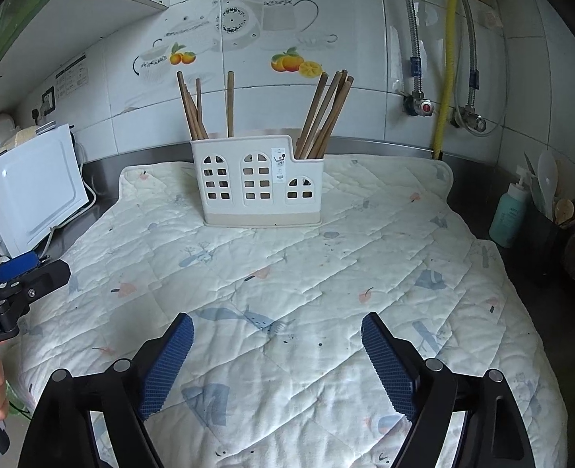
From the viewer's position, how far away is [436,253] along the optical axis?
1.041 ft

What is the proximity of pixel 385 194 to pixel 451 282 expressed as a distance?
0.859 feet

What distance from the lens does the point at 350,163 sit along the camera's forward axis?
0.47 m

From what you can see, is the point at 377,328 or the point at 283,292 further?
the point at 283,292

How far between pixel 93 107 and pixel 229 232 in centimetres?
57.4

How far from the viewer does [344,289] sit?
10.49 inches

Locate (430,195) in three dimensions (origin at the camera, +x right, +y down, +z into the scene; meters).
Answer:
(0.317, -0.090, 0.474)

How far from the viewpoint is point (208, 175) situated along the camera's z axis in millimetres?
349

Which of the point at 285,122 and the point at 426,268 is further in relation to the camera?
the point at 285,122

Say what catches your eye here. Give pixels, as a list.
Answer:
- teal bottle (513, 215)

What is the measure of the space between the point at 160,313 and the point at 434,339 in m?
0.29

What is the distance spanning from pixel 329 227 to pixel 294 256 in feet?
0.30

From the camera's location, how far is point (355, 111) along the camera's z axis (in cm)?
44.5

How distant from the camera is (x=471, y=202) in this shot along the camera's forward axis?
47.2cm

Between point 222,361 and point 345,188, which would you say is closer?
point 222,361

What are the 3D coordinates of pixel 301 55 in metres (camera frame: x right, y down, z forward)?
(0.032, -0.356, 0.393)

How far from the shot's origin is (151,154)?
507mm

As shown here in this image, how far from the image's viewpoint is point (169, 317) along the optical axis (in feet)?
0.75
